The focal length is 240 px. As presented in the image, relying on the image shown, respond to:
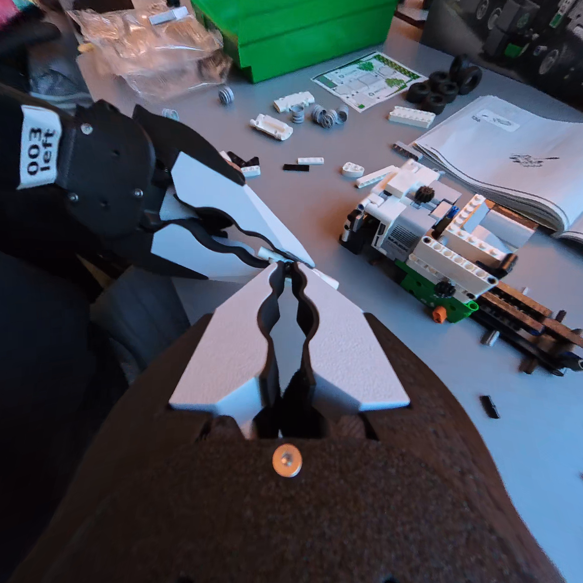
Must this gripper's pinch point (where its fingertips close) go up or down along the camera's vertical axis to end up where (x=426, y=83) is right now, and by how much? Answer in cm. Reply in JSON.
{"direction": "up", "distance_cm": 30.6}

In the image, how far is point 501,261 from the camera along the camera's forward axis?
17.1 centimetres

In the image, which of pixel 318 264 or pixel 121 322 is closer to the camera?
pixel 318 264

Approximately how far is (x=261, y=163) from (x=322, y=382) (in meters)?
0.311

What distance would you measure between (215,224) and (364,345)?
0.489ft

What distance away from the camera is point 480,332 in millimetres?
212

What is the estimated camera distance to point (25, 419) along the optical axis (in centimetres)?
17.5

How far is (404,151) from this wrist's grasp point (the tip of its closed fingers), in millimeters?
269

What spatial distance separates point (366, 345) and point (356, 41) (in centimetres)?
55.9

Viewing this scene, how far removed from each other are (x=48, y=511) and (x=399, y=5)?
90.5 centimetres

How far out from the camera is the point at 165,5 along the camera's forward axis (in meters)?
0.557

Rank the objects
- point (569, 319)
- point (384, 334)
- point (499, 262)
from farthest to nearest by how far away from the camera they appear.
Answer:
point (569, 319), point (499, 262), point (384, 334)

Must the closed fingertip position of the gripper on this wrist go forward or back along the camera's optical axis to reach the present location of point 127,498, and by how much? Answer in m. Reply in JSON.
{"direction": "back", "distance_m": 0.108}

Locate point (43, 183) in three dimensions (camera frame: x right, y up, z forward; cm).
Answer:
(-13.8, 6.0, 13.6)

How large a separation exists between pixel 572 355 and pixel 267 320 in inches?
9.22

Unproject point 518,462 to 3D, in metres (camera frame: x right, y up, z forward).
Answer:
(0.159, -0.120, 0.171)

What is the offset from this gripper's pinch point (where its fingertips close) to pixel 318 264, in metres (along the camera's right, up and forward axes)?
(0.028, 0.013, 0.094)

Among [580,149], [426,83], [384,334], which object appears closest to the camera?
[384,334]

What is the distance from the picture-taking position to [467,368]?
0.655ft

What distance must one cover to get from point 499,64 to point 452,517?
0.595 metres

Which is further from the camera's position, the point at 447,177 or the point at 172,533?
the point at 447,177

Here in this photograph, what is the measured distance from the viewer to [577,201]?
0.245m

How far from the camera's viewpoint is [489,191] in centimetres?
27.1

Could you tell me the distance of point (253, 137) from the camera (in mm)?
335

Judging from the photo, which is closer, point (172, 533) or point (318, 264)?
point (172, 533)

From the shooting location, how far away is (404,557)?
38 millimetres

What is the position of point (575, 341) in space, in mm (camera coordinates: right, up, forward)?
(211, -37, 182)
